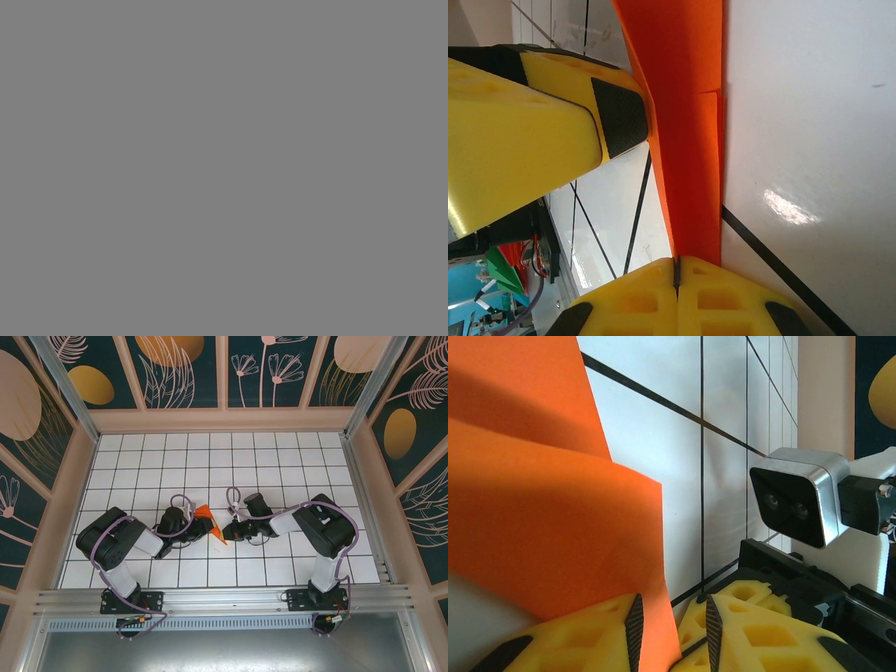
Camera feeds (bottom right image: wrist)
What lateral and vertical jog brings the TCP onto the line toward the sheet near (553, 532)? Give it in centimetres. -> left 3.2 centimetres, up 3.4 centimetres
